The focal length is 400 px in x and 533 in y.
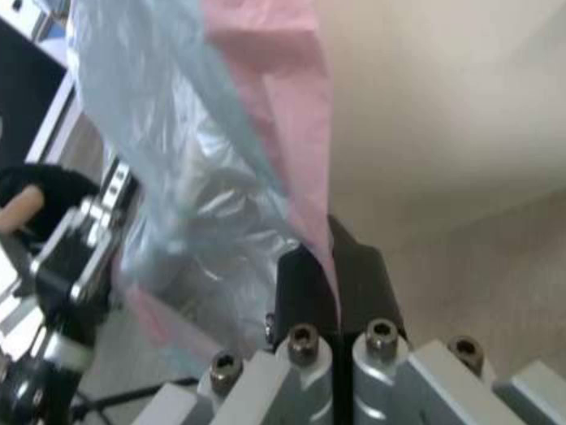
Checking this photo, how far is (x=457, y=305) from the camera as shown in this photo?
616mm

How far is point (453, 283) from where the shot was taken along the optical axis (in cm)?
63.3

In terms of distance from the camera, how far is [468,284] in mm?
615

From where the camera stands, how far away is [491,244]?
2.002 feet

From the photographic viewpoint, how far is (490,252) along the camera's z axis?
608 mm

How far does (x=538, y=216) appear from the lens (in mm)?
573

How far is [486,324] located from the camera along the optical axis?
572 millimetres

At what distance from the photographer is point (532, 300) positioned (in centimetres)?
53.8
